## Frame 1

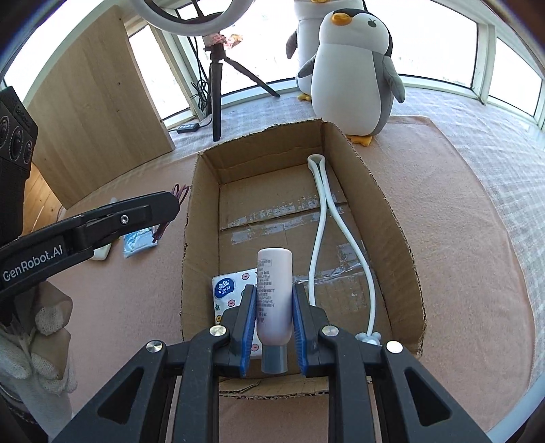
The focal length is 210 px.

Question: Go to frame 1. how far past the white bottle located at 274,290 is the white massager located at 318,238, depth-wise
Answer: 98 millimetres.

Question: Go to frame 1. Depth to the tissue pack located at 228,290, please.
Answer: 173 millimetres.

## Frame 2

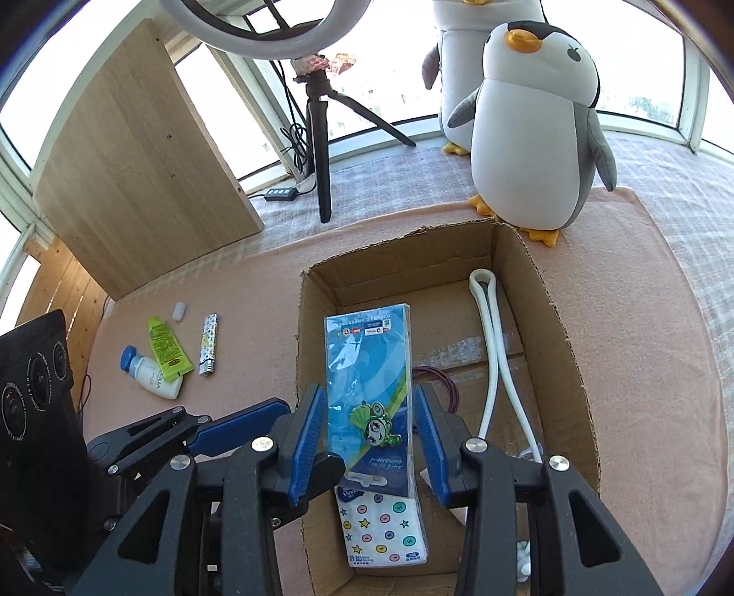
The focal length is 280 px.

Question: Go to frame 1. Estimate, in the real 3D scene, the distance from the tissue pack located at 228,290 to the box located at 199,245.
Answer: 56 millimetres.

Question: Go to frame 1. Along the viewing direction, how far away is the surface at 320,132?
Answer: 238 millimetres.

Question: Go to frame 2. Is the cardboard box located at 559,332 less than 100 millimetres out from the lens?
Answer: No.

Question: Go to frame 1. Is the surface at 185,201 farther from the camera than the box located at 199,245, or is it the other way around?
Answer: The surface at 185,201.

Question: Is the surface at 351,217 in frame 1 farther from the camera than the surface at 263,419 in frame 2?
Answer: Yes.

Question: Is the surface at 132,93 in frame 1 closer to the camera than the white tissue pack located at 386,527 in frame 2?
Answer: No.

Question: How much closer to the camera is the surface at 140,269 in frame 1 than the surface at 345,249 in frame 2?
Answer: 60 millimetres.

